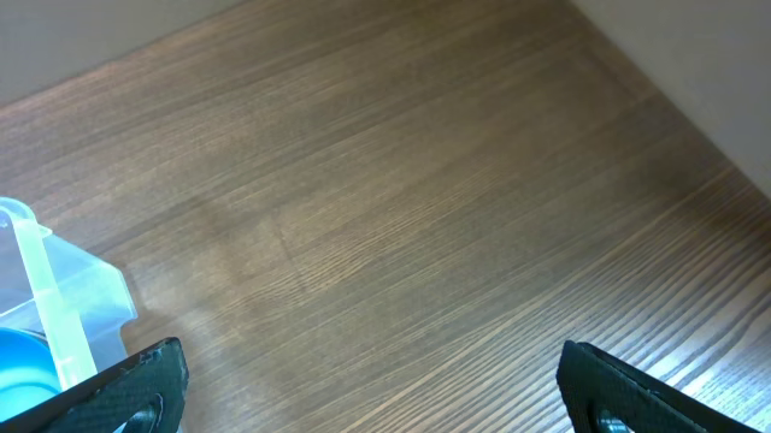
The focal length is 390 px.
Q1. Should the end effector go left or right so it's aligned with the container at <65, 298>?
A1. left

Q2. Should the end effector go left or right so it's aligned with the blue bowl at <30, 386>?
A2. left

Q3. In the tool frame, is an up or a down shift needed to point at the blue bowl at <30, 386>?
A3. down

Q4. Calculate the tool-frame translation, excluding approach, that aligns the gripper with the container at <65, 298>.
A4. left: 22.9 cm; down: 9.9 cm

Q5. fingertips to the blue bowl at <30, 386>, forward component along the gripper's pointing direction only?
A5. roughly 15.0 cm

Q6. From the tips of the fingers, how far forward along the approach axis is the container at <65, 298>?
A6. roughly 15.5 cm

